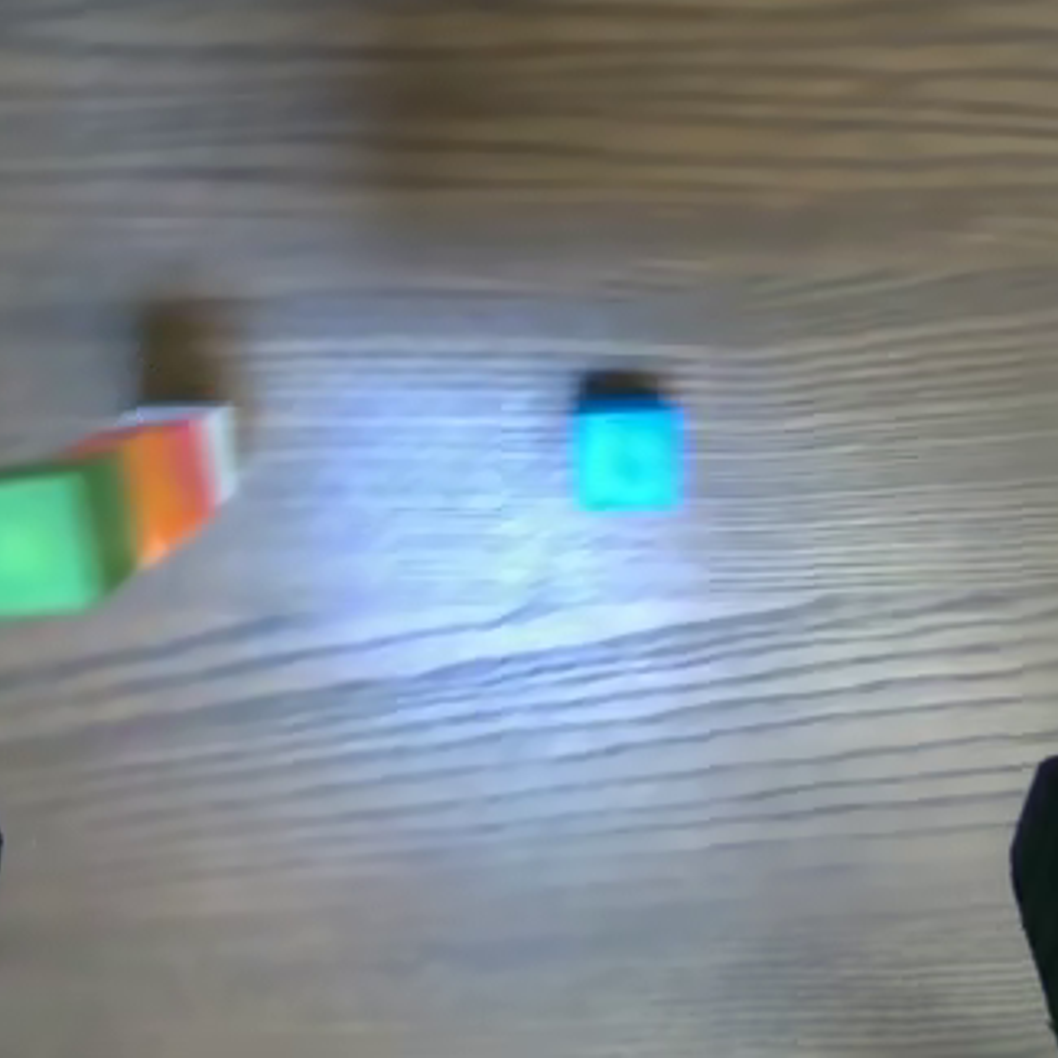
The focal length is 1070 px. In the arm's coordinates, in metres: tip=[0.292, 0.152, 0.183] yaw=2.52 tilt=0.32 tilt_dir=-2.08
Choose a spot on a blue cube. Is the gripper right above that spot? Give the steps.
Blue cube: pixel (623, 447)
Where the gripper would land: (532, 464)
Gap right in the picture ≈ 0.023 m
Gap up in the picture ≈ 0.009 m
Picture right, in the arm's axes = (cos(yaw), sin(yaw)) = (cos(2.52), sin(2.52)) = (-0.813, 0.582)
Picture up, in the arm's axes = (-sin(yaw), cos(yaw)) = (-0.582, -0.813)
Move = gap right * picture right + gap up * picture up = 0.023 * (-0.813, 0.582) + 0.009 * (-0.582, -0.813) = (-0.024, 0.006) m
New position = tip + move = (0.292, 0.152) + (-0.024, 0.006) = (0.268, 0.158) m
Distance to move = sqrt((-0.024)^2 + 0.006^2) = 0.025 m
Lined up (within 0.02 m)? 0.025 >= 0.02, so no
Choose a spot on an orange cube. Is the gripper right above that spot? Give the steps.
Orange cube: pixel (157, 486)
Where the gripper would land: (532, 464)
Gap right in the picture ≈ -0.083 m
Gap up in the picture ≈ 0.002 m
Picture right, in the arm's axes = (cos(yaw), sin(yaw)) = (cos(2.52), sin(2.52)) = (-0.813, 0.582)
Picture up, in the arm's axes = (-sin(yaw), cos(yaw)) = (-0.582, -0.813)
Move = gap right * picture right + gap up * picture up = -0.083 * (-0.813, 0.582) + 0.002 * (-0.582, -0.813) = (0.066, -0.050) m
New position = tip + move = (0.292, 0.152) + (0.066, -0.050) = (0.358, 0.102) m
Distance to move = sqrt(0.066^2 + (-0.050)^2) = 0.083 m
Lined up (within 0.02 m)? 0.083 >= 0.02, so no
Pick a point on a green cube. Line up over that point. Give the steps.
Green cube: pixel (21, 538)
Where the gripper would land: (532, 464)
Gap right in the picture ≈ -0.095 m
Gap up in the picture ≈ 0.000 m
Picture right, in the arm's axes = (cos(yaw), sin(yaw)) = (cos(2.52), sin(2.52)) = (-0.813, 0.582)
Picture up, in the arm's axes = (-sin(yaw), cos(yaw)) = (-0.582, -0.813)
Move = gap right * picture right + gap up * picture up = -0.095 * (-0.813, 0.582) + 0.000 * (-0.582, -0.813) = (0.077, -0.055) m
New position = tip + move = (0.292, 0.152) + (0.077, -0.055) = (0.369, 0.097) m
Distance to move = sqrt(0.077^2 + (-0.055)^2) = 0.095 m
Lined up before moving (within 0.02 m)? 0.095 >= 0.02, so no
